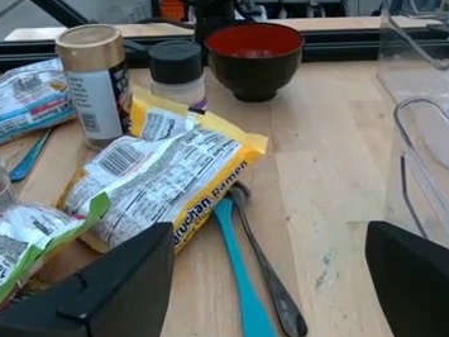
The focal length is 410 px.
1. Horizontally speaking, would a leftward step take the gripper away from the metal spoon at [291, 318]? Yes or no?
Yes.
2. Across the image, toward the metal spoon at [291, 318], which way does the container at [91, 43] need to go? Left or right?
Right.
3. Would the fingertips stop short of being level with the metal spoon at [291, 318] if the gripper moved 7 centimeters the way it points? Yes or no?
Yes.
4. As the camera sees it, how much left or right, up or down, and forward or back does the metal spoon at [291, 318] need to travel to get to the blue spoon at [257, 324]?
2.2 centimeters to the left / 0.2 centimeters down / 0.5 centimeters back.
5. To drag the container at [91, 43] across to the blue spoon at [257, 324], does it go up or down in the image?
Down.
